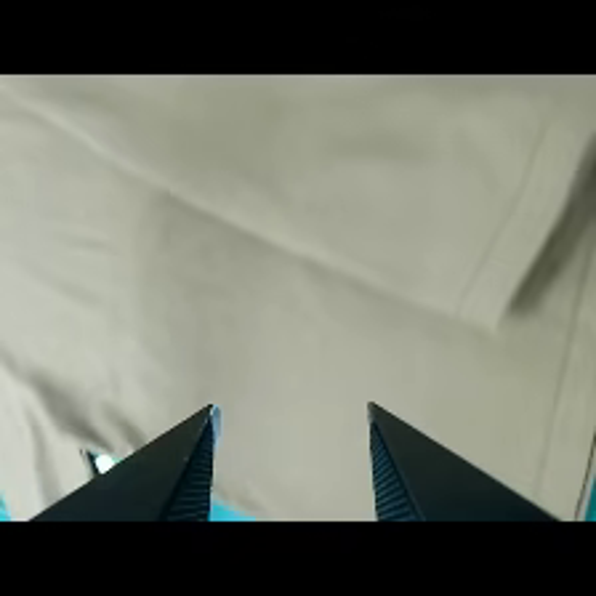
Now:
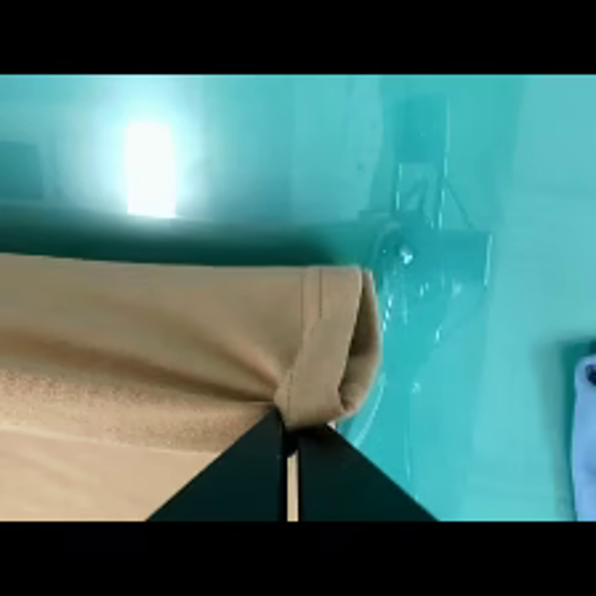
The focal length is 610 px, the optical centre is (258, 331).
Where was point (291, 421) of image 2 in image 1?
moved
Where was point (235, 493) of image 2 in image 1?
on the gripper
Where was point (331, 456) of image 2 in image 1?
on the gripper
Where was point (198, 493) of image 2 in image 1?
on the gripper
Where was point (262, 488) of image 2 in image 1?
on the gripper
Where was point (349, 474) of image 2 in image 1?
on the gripper
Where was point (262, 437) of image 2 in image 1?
on the gripper
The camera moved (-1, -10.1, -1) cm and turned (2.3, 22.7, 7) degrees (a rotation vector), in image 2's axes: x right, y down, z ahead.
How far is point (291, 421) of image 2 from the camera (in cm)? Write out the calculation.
In image 1: it moved, so can't triangulate
Depth by eye ~ 15.0 cm
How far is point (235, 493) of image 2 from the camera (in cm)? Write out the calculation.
In image 1: it moves with the camera, so can't triangulate
Depth by eye ~ 11.4 cm
